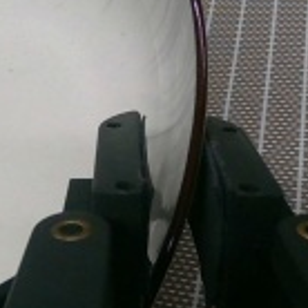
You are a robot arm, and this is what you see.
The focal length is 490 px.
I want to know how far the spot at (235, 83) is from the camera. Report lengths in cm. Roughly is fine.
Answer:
18 cm or so.
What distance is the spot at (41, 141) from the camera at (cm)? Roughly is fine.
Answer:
Roughly 15 cm from the viewpoint.
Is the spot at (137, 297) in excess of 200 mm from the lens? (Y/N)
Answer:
N
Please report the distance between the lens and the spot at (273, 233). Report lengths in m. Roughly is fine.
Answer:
The camera is 0.07 m from the spot at (273, 233).
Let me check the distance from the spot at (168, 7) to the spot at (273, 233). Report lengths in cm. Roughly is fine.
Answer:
Close to 6 cm.
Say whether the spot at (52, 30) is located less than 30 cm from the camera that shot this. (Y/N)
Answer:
Y
